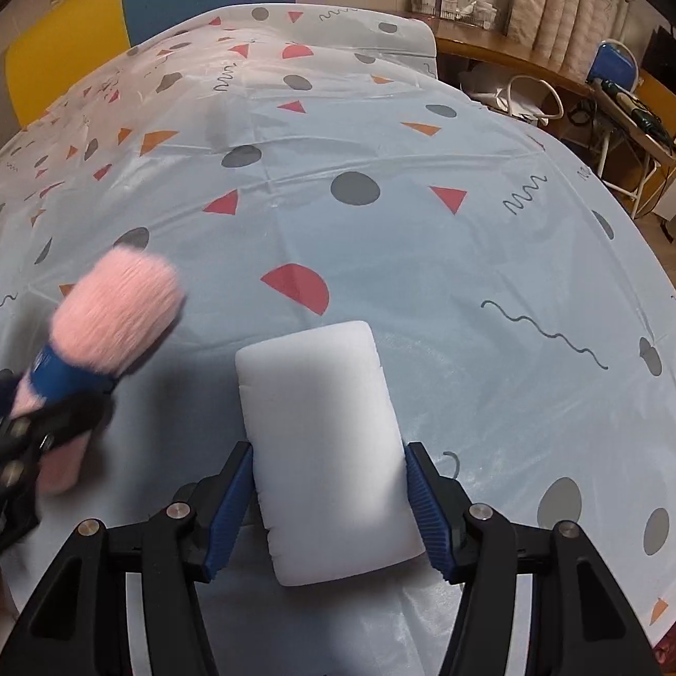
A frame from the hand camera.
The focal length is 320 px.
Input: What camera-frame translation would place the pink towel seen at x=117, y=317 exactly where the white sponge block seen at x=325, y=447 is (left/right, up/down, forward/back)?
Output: right: 90 mm, down: 49 mm, back: 5 mm
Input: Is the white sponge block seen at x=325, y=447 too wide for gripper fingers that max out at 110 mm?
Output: no
